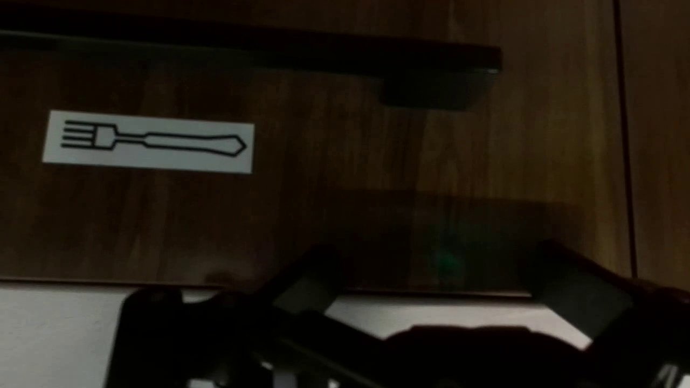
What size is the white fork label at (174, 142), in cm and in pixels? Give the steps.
True size ≈ 7.3 cm
Edges: (46, 136), (253, 147)
Apparent size = √((253 - 46)² + (147 - 136)²) = 207 px
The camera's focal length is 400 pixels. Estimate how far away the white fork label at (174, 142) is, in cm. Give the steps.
Depth = focal length · true size / apparent size = 400 · 7.3 / 207 = 14.1 cm
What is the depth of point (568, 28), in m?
0.166
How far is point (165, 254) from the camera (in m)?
0.137
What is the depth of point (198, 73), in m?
0.149
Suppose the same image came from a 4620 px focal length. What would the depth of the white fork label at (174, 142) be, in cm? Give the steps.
Depth = focal length · true size / apparent size = 4620 · 7.3 / 207 = 162.9 cm
